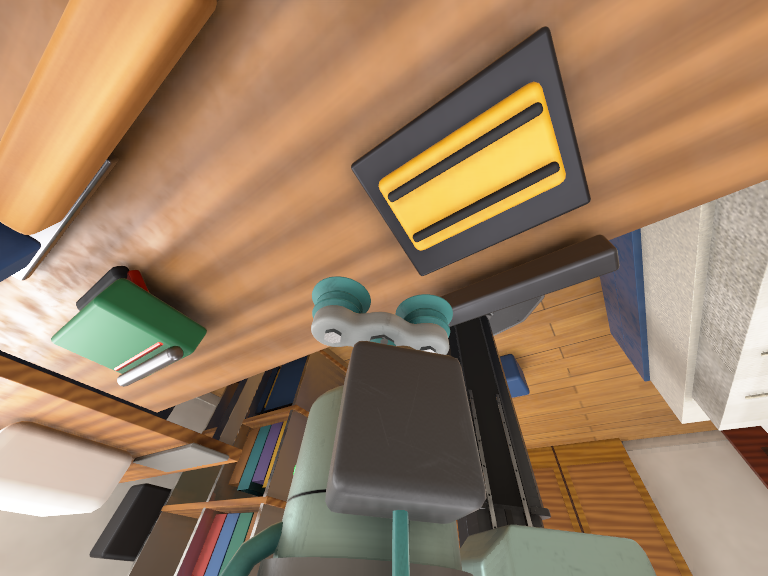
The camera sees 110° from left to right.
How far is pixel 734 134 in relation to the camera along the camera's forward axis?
21.5 centimetres

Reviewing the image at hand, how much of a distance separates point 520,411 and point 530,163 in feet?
8.42

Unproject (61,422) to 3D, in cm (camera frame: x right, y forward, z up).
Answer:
(-99.5, 83.7, -41.5)

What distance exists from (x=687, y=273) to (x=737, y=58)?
647 millimetres

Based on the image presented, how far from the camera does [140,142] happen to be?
0.25 metres

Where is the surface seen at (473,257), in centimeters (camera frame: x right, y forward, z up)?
(10.2, 30.9, 3.5)

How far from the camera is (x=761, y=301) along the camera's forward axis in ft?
1.64

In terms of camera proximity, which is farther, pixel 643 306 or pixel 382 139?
pixel 643 306

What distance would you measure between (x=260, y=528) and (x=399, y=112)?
148.7 centimetres

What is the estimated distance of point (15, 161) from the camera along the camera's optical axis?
205mm

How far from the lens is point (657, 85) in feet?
0.65

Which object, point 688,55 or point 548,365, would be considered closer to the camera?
point 688,55

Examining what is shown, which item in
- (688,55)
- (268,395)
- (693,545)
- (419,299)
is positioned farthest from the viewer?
(693,545)

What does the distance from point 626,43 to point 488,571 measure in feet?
2.19

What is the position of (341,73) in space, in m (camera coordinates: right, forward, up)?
(-0.032, 0.205, 0.162)

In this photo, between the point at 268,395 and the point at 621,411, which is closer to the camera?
the point at 268,395

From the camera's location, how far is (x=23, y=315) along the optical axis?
439 millimetres

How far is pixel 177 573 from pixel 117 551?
18.90 inches

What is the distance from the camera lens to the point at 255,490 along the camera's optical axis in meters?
1.34

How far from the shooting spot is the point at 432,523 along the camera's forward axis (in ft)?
0.22

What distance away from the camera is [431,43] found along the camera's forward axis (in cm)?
19.1

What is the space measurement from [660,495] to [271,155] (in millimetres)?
3556

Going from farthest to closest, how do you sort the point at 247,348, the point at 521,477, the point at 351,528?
the point at 521,477
the point at 247,348
the point at 351,528
